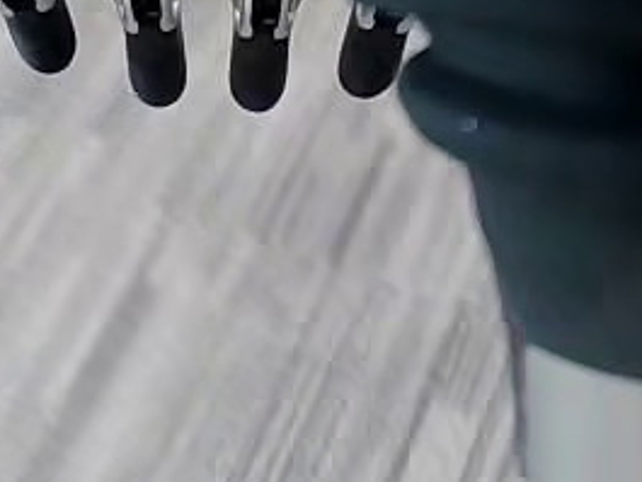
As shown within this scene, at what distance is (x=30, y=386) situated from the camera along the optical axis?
57.8 cm

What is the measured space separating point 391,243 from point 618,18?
54.2cm

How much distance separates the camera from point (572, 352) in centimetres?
7.3

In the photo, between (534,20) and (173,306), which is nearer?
(534,20)

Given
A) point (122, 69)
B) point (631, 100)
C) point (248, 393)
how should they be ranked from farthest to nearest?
point (122, 69)
point (248, 393)
point (631, 100)

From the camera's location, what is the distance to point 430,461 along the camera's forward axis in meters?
0.512

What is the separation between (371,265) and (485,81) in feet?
1.726

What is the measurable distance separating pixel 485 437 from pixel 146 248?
0.304 metres

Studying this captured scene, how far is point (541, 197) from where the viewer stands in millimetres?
64

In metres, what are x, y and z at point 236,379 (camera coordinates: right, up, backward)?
(-0.063, -0.103, -0.558)

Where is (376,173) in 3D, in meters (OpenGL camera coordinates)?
(0.044, 0.055, -0.629)

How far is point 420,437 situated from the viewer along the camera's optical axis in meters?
0.520

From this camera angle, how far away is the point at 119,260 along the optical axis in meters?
0.626

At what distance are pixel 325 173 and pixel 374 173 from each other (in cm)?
4.0

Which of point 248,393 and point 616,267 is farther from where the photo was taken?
point 248,393

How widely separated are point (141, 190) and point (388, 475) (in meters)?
0.322

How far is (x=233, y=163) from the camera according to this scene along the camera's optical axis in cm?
65.8

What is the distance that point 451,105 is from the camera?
6.8 centimetres

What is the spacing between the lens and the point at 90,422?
1.824ft

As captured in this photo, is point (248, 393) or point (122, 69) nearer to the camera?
point (248, 393)

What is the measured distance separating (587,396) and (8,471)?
56.2 centimetres

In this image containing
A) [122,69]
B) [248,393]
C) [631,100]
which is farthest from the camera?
[122,69]

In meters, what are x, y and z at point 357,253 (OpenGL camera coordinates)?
(0.027, -0.010, -0.595)
